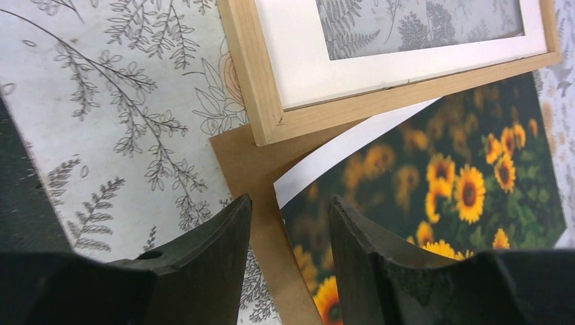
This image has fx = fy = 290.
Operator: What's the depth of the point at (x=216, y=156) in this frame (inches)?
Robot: 6.4
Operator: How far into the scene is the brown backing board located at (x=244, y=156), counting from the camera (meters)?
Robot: 0.171
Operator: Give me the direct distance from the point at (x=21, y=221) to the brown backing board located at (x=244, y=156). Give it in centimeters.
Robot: 10.4
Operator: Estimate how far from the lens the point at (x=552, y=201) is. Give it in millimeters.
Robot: 390
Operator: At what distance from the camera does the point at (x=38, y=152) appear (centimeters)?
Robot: 12.5
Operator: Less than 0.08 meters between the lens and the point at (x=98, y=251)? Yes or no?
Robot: No.
